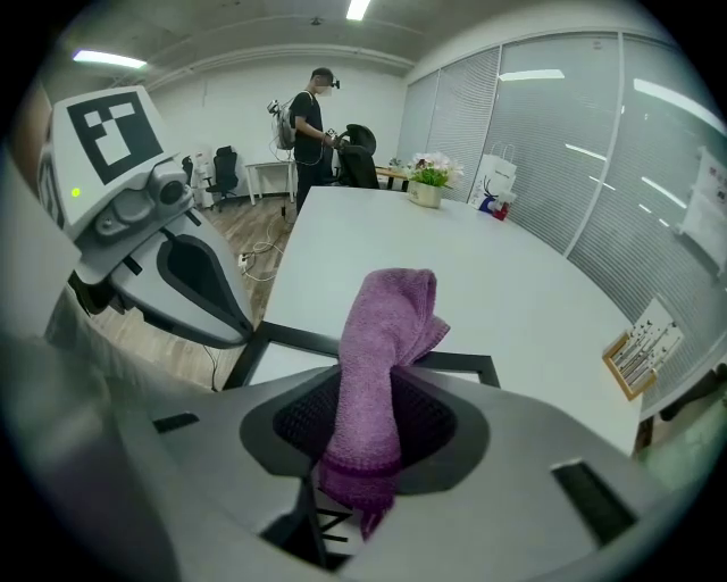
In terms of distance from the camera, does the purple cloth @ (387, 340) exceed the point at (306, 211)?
nope
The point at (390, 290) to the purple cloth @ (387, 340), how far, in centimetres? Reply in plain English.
Best guess: 3.9 cm.
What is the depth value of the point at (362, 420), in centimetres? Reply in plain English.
8.1 cm or so.
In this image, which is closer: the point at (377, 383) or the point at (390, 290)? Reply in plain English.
Should be the point at (377, 383).
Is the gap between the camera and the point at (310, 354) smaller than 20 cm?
yep
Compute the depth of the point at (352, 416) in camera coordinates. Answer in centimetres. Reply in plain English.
Somewhere near 8.2 cm.
